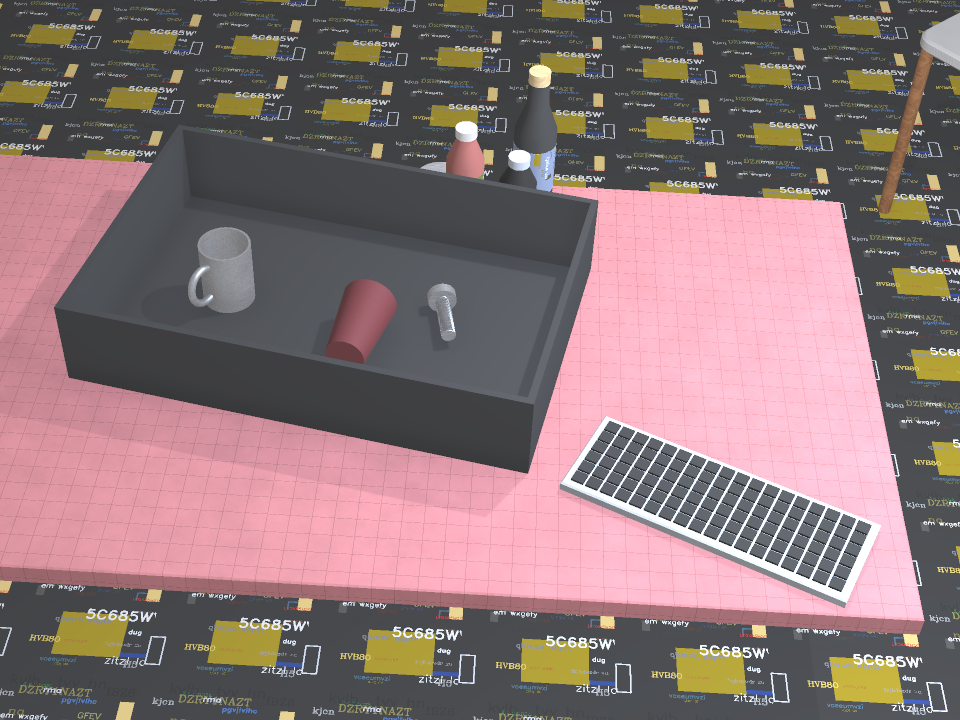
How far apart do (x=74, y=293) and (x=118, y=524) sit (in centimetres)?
30.8

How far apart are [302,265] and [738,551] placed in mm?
738

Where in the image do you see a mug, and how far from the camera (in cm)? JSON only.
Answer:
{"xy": [224, 271], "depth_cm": 199.1}

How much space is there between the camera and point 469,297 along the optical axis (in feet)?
6.829

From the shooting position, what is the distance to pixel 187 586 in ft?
5.705

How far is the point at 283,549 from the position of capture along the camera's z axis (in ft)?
5.771

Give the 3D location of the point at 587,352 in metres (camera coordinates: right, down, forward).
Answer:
(0.142, -0.010, 2.015)

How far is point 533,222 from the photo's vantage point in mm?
2097

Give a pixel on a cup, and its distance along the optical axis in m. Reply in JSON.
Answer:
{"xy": [360, 320], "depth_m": 1.944}

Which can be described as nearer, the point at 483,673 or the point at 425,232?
the point at 425,232

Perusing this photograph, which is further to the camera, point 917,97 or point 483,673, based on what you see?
point 917,97

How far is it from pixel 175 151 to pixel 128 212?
0.158 metres

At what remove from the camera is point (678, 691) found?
100.65 inches

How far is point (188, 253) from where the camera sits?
2127mm

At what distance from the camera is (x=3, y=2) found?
4.035 metres

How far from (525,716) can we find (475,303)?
2.616 feet

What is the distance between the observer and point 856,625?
173.2 centimetres

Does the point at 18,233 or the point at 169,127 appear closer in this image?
the point at 18,233

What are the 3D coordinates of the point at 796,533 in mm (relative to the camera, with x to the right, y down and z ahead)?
(369, 202, 1786)
